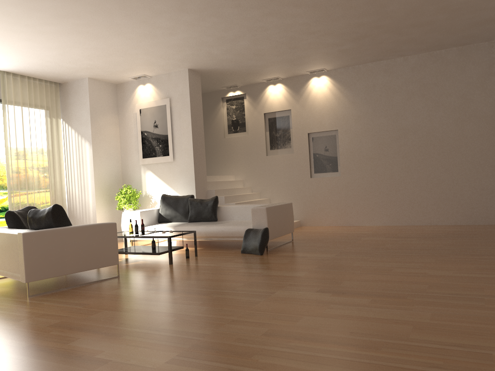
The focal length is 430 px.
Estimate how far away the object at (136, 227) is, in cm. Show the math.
Edge pixels: (136, 219), (137, 234)
Physical size ≈ 24.6 cm
Size in the image = sqrt((137 - 136)^2 + (234 - 219)^2) = 15 px
Depth = focal length * physical size / size in the image = 430 * 24.6 / 15 = 705.2 cm
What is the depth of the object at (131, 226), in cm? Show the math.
Edge pixels: (130, 219), (131, 234)
Physical size ≈ 25.6 cm
Size in the image = sqrt((131 - 130)^2 + (234 - 219)^2) = 15 px
Depth = focal length * physical size / size in the image = 430 * 25.6 / 15 = 733.9 cm
